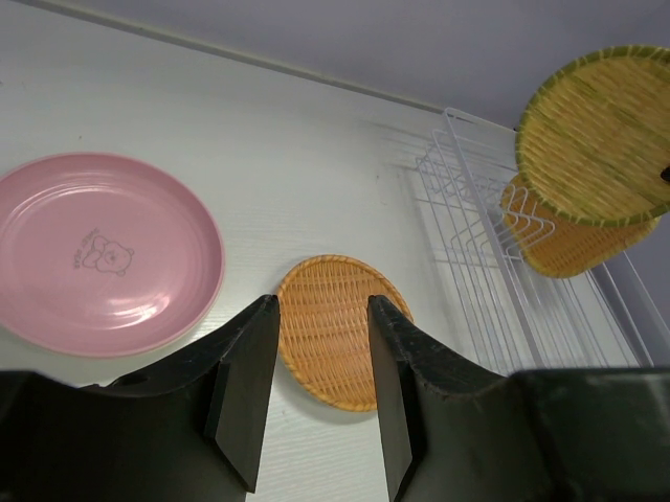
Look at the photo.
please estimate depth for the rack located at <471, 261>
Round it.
63 cm
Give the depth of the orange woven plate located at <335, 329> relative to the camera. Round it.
43 cm
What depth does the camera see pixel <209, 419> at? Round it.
7 cm
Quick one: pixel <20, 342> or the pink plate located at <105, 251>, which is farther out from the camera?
the pink plate located at <105, 251>
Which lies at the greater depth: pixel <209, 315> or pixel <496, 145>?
pixel <496, 145>
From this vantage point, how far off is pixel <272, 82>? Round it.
63 cm
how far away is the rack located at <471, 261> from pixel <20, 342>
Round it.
55 cm
